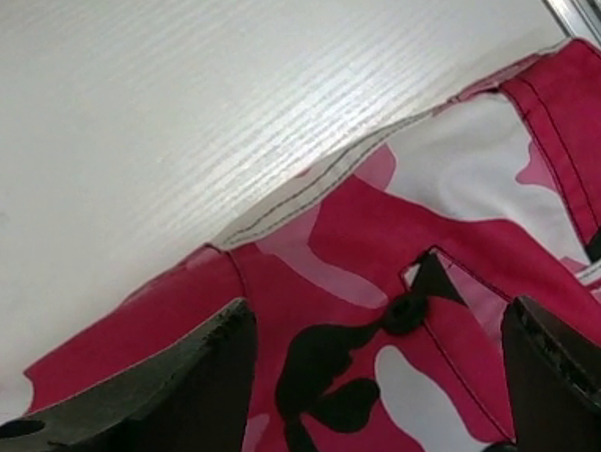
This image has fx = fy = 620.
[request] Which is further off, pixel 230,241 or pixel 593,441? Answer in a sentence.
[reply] Pixel 230,241 is further.
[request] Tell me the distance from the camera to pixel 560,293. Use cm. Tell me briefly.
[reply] 22.7 centimeters, roughly.
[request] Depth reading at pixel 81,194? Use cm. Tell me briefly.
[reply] Maybe 26.5 centimeters.
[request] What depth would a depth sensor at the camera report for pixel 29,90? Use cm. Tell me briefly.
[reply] 26.5 centimeters or so.
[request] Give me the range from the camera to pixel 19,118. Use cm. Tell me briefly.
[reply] 26.5 centimeters.
